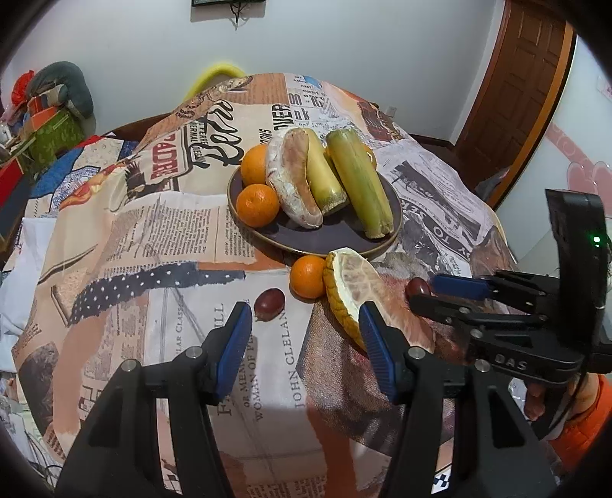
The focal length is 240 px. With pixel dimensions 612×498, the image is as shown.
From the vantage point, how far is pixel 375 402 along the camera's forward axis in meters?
0.128

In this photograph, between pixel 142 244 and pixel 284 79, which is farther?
pixel 284 79

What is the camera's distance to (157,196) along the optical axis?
8.46 inches

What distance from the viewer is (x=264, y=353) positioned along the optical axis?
0.148 metres

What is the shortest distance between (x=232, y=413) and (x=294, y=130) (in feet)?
0.788

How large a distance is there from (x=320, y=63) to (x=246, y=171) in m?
1.431

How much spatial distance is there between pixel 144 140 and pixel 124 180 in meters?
0.331

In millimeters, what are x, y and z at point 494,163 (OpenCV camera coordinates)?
(1644, -731, 1469)

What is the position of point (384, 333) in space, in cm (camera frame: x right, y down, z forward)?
(3.1, 3.5, 8.8)

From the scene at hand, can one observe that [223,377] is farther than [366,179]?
No

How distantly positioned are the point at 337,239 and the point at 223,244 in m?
0.106

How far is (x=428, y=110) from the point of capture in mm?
1612

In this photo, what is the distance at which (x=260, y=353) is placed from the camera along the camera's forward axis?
0.147 m

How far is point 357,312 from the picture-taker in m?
0.146

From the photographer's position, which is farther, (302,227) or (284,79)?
(284,79)

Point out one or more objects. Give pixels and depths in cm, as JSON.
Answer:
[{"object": "desk", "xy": [114, 238], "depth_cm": 18.5}]

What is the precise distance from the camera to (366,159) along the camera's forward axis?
0.211 m

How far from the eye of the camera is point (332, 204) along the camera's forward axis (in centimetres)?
22.2
